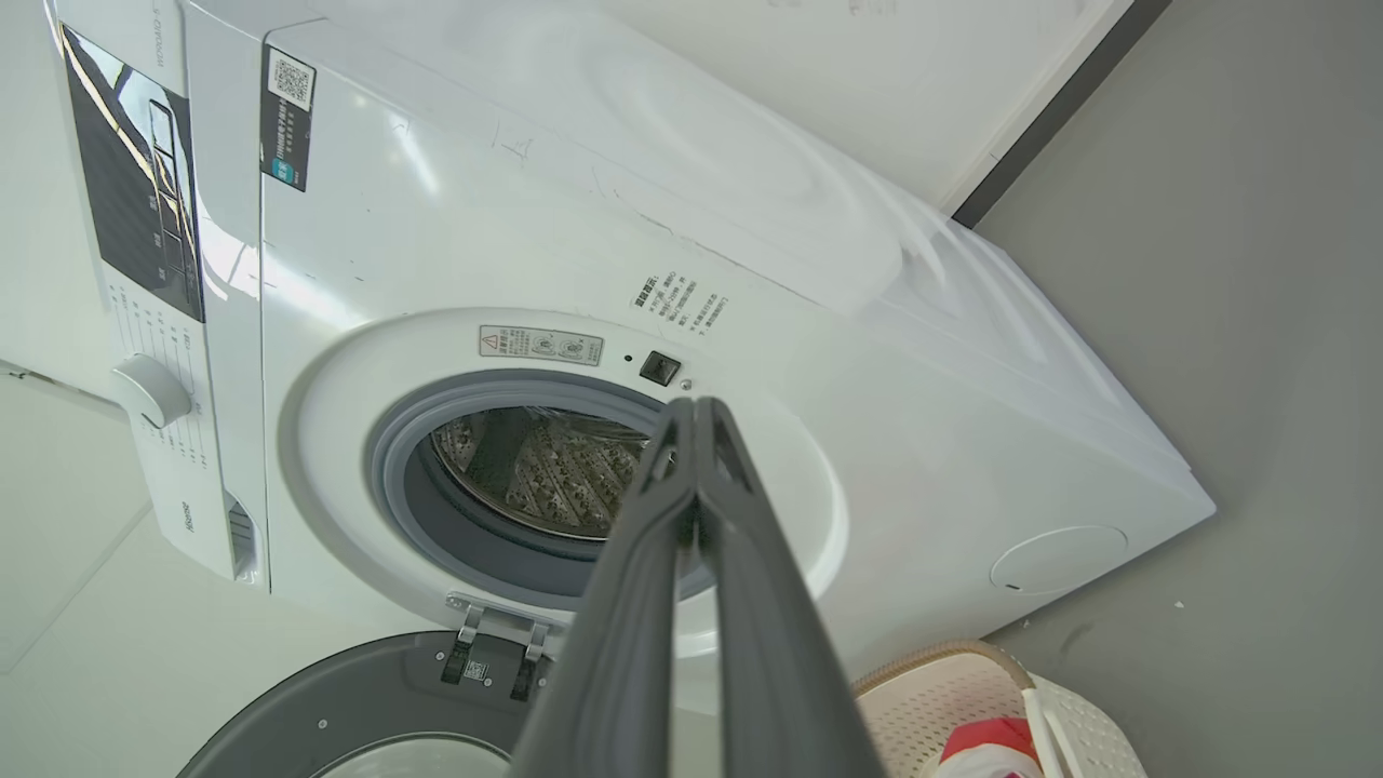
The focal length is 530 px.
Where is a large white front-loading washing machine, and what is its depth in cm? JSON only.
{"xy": [468, 236], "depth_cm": 28.8}
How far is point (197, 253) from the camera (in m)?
0.312
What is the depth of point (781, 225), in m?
0.379
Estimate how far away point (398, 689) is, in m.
0.528
